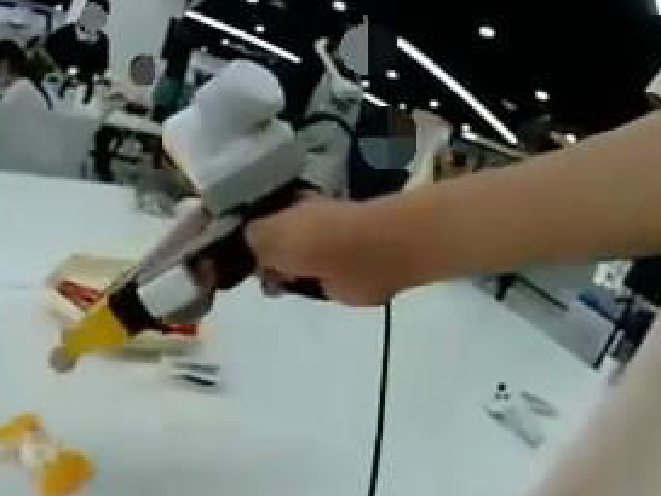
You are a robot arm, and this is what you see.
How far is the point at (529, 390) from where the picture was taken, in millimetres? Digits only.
1048
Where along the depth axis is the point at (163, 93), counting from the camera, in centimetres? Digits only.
394.9
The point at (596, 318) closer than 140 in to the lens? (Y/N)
N.
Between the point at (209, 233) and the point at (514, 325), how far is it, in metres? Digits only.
1.596
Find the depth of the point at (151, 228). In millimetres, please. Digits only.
984
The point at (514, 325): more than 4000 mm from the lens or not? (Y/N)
N.
